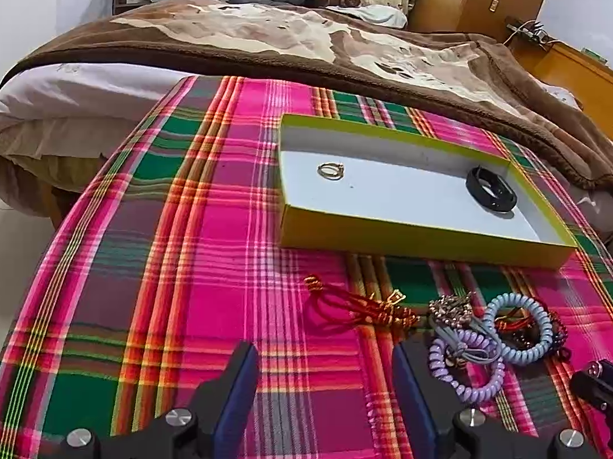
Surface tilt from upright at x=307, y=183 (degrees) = 89
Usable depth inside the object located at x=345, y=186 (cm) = 3.1
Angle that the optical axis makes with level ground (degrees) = 41
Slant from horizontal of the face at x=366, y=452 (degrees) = 0
